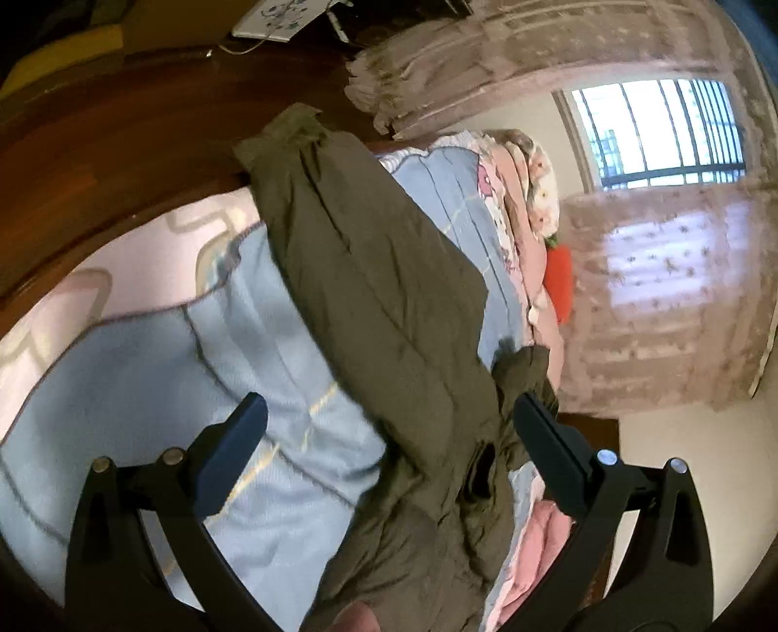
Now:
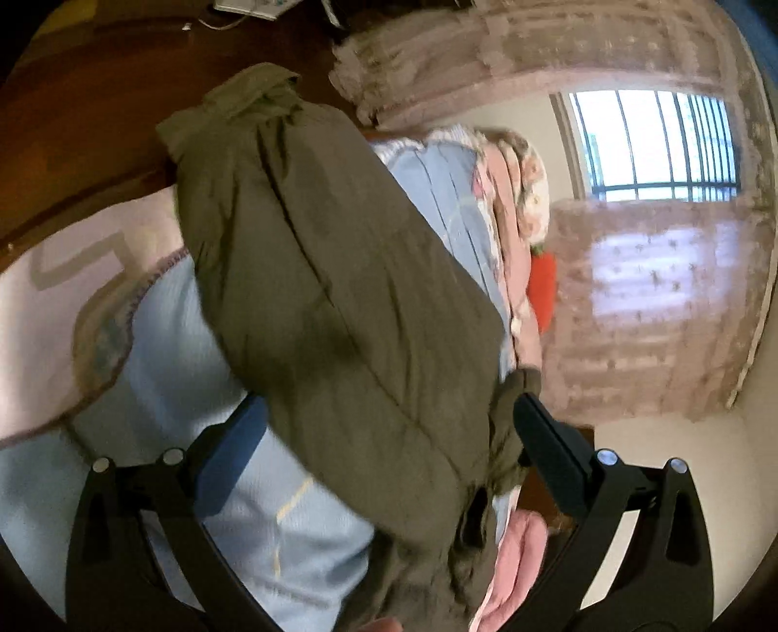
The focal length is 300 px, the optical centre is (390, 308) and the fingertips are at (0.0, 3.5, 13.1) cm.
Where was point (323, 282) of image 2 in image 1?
[346, 242]
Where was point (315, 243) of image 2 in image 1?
[340, 218]
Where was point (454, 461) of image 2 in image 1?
[448, 385]
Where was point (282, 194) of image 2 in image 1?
[318, 190]
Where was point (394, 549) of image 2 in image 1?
[401, 460]
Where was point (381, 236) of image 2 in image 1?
[385, 216]
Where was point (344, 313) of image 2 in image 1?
[360, 260]
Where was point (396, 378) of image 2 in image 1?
[396, 310]
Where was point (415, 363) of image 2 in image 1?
[411, 302]
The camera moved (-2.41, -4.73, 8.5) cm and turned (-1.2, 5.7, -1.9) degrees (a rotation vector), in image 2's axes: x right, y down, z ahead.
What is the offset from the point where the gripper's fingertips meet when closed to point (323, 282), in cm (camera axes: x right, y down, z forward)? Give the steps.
In image 1: (346, 242)
Lens distortion: small
Corrected for the turn = (346, 242) rotated by (1.2, -5.7, 1.9) degrees = (317, 232)
Parallax in y = 232 - 282 = -50 px
Pixels from centre = 232 - 308 = -76 px
Depth = (focal length * move down - pixels from centre * move ahead) / parallax = (300 * (-4.73) - (-76) * 8.5) / (-50) = (-1419 - (-646)) / (-50) = -773 / (-50) = 15.5 cm
Right of the camera = (x - centre x) * depth / focal length = (323 - 390) * 15.5 / 300 = -3.5 cm
Down from the camera = (y - centre y) * depth / focal length = (282 - 308) * 15.5 / 300 = -1.3 cm
From the fingertips = (right, down, depth) - fingertips = (-3.5, -1.3, 15.5) - (0.0, 3.5, 13.1) = (-3.5, -4.8, 2.4) cm
Would the fingertips close on that exact spot? no
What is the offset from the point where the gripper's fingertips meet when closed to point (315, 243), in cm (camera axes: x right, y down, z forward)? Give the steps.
In image 1: (340, 218)
Lens distortion: too large to triangulate
Estimated depth: about 14.4 cm
Right of the camera: about -3.7 cm
Down from the camera: about -3.3 cm
From the fingertips = (right, down, depth) - fingertips = (-3.7, -3.3, 14.4) - (0.0, 3.5, 13.1) = (-3.7, -6.8, 1.3) cm
Would the fingertips close on that exact spot? no
